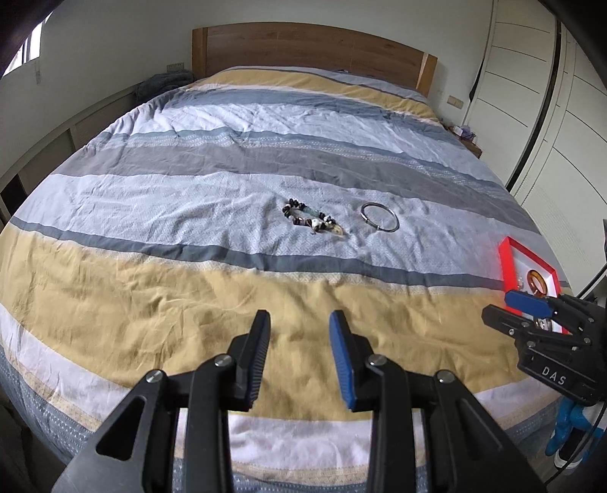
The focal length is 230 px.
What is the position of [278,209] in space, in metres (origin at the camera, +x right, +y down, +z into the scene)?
(-0.033, -0.069, 0.347)

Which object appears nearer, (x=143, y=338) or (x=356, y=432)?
(x=356, y=432)

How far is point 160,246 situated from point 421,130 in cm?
112.7

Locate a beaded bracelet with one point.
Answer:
(312,220)

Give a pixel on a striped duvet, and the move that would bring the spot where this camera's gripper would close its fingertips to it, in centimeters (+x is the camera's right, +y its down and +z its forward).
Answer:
[189, 280], offset (-13.1, -0.5, 12.3)

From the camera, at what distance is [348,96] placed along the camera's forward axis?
3.481ft

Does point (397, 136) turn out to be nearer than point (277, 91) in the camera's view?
Yes

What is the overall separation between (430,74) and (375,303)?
6.414 ft

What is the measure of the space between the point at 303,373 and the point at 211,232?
215 mm

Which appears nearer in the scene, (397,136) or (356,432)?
(356,432)

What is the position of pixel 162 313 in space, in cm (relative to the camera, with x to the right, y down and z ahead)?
(-15.1, 6.3, 21.8)

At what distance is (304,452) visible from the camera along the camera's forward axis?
14.7 cm

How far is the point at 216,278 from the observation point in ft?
0.851

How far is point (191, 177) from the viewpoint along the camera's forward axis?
38.9 centimetres

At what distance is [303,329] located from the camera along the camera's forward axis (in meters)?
0.226

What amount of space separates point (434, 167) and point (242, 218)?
0.568 m

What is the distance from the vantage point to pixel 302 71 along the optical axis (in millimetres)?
1086

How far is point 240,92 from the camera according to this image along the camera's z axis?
3.018 feet

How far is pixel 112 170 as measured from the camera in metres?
0.390
